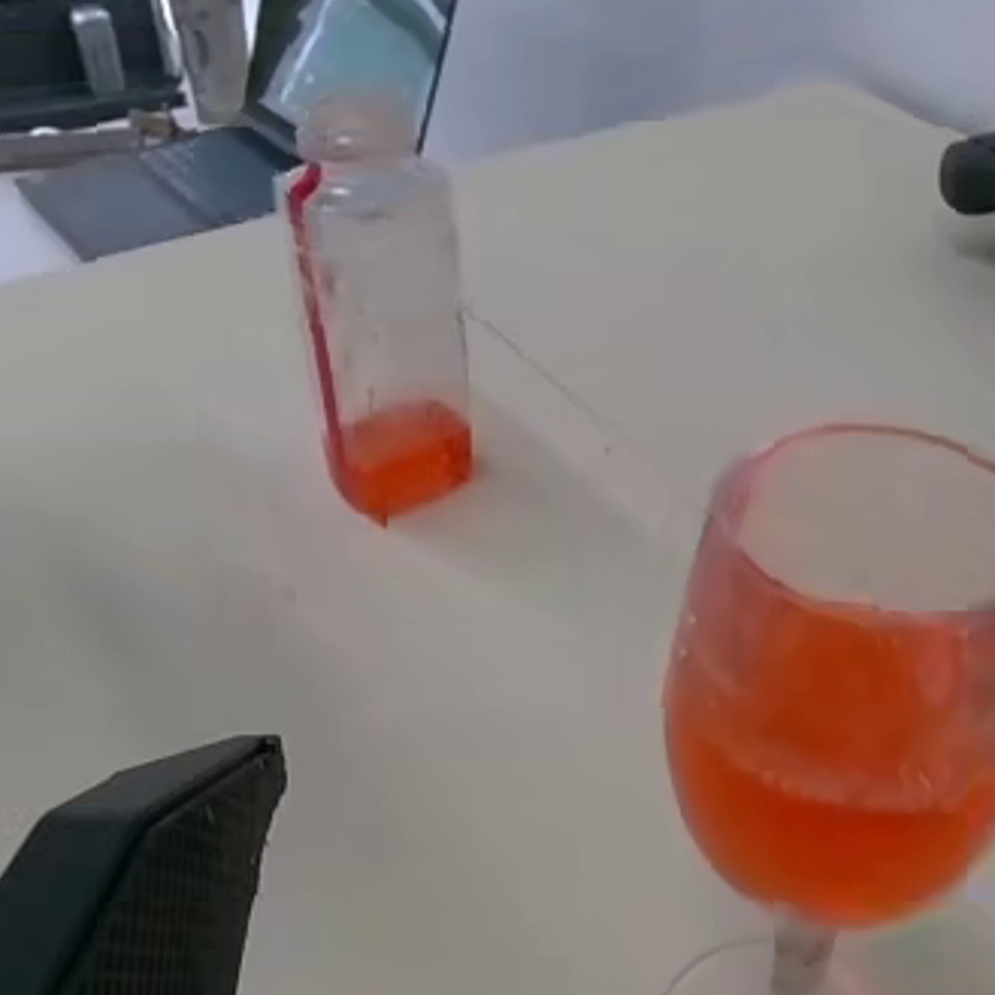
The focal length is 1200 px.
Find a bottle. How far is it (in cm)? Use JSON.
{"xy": [370, 207], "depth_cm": 39.8}
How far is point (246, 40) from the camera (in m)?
1.168
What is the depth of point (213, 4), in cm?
113.9
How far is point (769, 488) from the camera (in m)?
0.210
